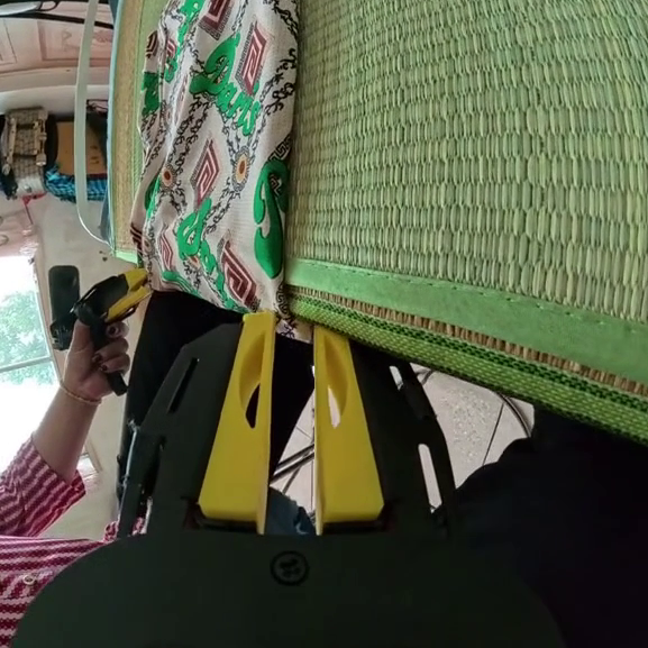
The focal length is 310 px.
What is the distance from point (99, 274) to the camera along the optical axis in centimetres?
192.7

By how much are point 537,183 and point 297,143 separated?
0.11m

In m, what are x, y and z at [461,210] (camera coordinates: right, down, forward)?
(0.044, -0.036, 0.092)

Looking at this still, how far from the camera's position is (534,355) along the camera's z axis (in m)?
0.08

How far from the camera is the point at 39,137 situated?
3.390ft

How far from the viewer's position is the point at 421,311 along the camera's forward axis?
0.353 feet

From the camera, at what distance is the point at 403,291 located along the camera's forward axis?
11.2cm

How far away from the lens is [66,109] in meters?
1.13

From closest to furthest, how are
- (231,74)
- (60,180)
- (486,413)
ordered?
(231,74)
(486,413)
(60,180)

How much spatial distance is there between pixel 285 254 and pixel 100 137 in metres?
2.01

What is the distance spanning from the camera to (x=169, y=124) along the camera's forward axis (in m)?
0.24

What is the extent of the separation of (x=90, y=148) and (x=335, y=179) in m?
2.02

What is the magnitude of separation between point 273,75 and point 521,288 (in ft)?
0.47

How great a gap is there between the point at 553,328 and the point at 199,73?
10.08 inches

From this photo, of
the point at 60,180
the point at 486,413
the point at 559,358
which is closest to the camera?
the point at 559,358

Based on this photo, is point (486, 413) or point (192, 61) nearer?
point (192, 61)

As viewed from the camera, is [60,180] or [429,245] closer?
[429,245]

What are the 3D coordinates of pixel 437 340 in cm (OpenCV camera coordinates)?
(3.9, 0.6, 10.4)

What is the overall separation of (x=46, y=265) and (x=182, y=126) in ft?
7.76

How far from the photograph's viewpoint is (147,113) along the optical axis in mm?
252

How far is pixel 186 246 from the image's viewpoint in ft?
0.71

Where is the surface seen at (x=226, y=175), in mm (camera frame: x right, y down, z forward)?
(-59, -94, 179)

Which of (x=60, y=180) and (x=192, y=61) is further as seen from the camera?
(x=60, y=180)
